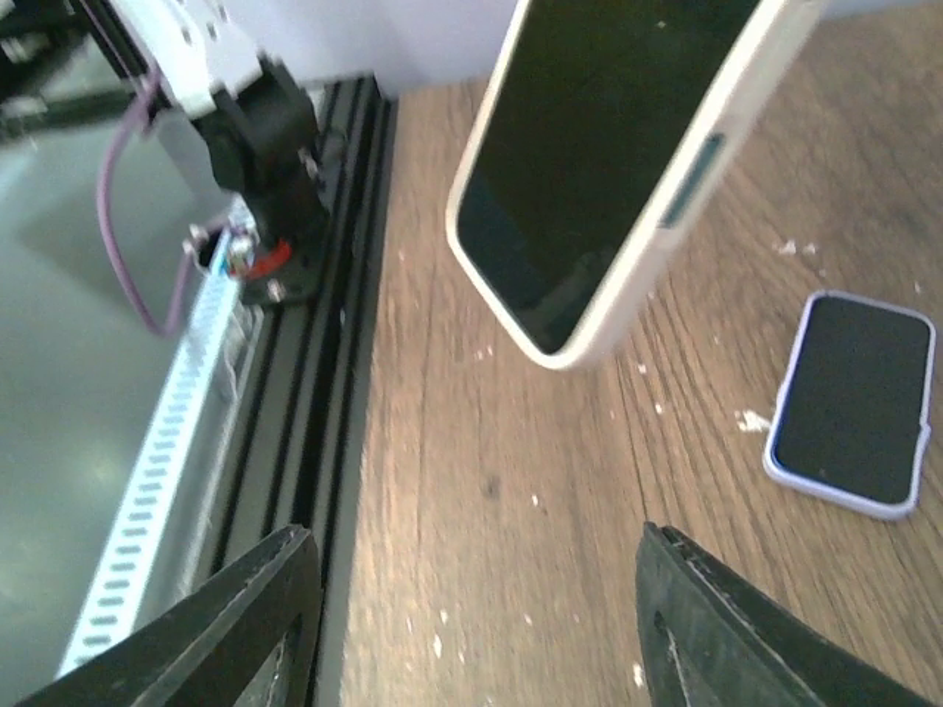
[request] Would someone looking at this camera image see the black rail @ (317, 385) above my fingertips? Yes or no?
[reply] yes
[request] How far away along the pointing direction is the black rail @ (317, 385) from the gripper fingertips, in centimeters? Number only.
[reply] 31.5
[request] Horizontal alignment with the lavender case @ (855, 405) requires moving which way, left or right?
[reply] right
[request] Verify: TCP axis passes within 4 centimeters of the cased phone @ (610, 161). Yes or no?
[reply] no
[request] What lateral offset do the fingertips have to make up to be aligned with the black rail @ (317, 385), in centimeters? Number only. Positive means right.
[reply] -12.1
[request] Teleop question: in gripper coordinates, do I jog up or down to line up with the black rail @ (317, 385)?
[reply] down
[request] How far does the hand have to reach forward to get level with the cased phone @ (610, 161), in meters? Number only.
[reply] 0.058
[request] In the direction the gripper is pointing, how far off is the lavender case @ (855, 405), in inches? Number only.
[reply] 9.0
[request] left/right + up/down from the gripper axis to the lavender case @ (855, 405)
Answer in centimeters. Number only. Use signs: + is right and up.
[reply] [22.7, -10.2]
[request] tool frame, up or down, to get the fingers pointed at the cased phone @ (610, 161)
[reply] up
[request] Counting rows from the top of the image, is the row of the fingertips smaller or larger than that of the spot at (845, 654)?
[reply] smaller
